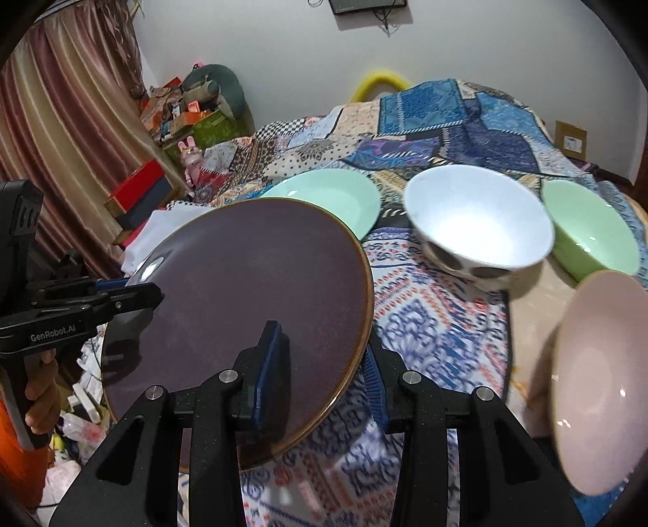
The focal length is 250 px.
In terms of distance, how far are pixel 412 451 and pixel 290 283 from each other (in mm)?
103

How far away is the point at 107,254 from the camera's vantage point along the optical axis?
3.845 ft

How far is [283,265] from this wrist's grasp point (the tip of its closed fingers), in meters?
0.046

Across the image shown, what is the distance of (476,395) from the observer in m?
0.061

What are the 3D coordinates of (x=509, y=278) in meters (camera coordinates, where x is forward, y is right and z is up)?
(0.151, 0.148, -0.007)

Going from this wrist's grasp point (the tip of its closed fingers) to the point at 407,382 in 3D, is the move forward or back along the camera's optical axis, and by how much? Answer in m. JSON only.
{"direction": "back", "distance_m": 0.058}

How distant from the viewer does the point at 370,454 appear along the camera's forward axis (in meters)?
0.127

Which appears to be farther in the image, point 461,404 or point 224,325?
point 224,325

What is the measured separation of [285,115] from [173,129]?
740mm

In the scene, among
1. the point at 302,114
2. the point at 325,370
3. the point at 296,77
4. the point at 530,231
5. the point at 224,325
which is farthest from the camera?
the point at 302,114

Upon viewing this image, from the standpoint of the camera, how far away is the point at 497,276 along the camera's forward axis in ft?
0.488

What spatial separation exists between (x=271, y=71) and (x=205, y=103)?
484 millimetres

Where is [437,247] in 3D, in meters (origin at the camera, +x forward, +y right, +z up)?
(0.167, 0.087, 0.016)

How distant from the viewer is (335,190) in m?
0.330

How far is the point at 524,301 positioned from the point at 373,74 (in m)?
1.469

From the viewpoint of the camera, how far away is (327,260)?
13.0 cm

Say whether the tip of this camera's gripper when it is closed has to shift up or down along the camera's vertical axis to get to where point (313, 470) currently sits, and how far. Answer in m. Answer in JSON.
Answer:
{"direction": "down", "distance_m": 0.099}

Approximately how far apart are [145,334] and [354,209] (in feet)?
0.840

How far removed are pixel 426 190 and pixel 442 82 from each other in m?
0.590

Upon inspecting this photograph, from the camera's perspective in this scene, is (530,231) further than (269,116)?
No

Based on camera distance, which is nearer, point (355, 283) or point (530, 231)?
point (355, 283)

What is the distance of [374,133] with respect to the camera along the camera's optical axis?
58.9 cm

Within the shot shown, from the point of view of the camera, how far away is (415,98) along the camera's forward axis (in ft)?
1.808

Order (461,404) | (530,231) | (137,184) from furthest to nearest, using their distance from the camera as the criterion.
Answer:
(137,184) → (530,231) → (461,404)

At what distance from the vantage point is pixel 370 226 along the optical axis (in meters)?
0.253

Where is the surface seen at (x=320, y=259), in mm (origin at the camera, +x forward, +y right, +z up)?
(132, 2, 5)

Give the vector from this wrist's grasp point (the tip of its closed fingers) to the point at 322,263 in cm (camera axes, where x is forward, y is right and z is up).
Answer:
(0.1, 0.2, 3.9)
